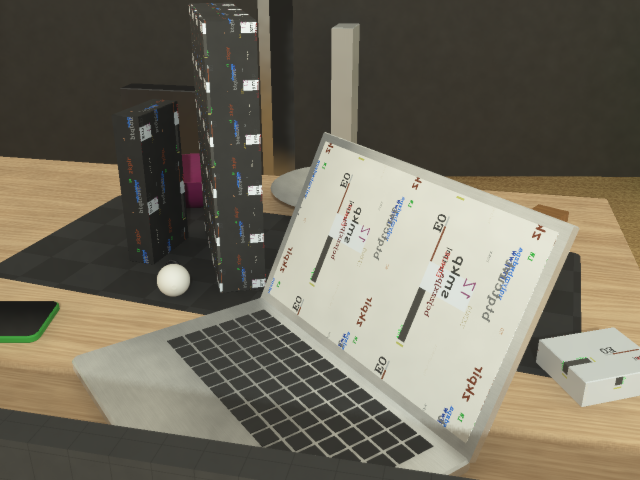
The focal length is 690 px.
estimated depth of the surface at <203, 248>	916 mm
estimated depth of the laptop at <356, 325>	647 mm
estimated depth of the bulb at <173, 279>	772 mm
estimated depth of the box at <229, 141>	732 mm
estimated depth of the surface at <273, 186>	1079 mm
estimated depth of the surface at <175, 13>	3289 mm
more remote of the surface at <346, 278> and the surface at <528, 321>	the surface at <346, 278>
